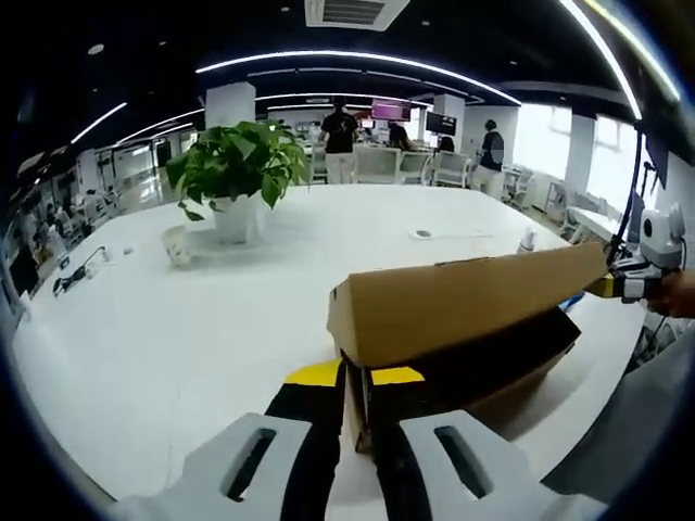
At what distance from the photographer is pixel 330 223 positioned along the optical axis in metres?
0.640

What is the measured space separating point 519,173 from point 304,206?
4871mm

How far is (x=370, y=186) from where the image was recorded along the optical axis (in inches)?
41.35

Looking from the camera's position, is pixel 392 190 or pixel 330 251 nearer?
pixel 330 251

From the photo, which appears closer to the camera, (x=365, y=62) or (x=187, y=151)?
(x=187, y=151)

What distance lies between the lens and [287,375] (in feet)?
0.793

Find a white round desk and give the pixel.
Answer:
[162,327]

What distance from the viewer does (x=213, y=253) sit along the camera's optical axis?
476 millimetres

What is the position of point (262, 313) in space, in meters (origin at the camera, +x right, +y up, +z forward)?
(-0.146, -0.085, 0.330)

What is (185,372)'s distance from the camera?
0.700ft

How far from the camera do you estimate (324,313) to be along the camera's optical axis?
33.9cm

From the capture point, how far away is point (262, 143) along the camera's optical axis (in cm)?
40.2

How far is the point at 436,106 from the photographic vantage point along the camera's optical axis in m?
5.570

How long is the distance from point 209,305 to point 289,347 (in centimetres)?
17.6

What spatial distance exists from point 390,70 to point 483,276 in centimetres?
594.6

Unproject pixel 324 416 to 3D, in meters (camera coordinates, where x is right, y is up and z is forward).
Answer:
(-0.011, -0.053, 0.063)

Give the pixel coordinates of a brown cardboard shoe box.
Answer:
(456,327)

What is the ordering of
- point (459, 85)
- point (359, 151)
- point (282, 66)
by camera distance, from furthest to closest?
point (459, 85), point (282, 66), point (359, 151)

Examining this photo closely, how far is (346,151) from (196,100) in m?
4.659

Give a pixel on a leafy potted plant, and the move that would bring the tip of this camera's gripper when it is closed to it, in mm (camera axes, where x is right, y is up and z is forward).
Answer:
(238, 174), offset (-233, 219, 272)
